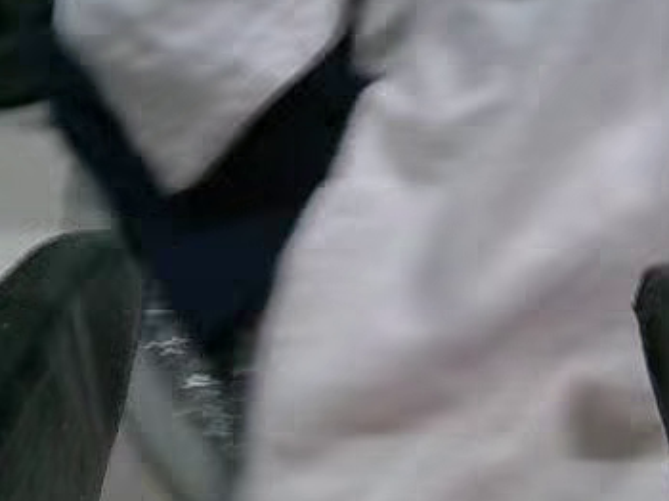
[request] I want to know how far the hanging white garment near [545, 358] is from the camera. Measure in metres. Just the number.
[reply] 0.169
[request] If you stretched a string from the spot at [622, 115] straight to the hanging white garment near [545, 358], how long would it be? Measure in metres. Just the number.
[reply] 0.057
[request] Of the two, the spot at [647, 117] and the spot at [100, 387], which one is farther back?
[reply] spot at [647, 117]
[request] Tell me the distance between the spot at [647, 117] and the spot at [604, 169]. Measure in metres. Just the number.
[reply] 0.015
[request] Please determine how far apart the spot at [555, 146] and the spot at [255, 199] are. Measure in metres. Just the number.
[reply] 0.097
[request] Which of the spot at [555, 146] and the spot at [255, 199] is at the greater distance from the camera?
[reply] spot at [255, 199]
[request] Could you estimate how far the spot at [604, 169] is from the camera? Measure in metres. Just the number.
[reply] 0.174
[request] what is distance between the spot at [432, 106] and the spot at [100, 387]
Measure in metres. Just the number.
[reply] 0.136
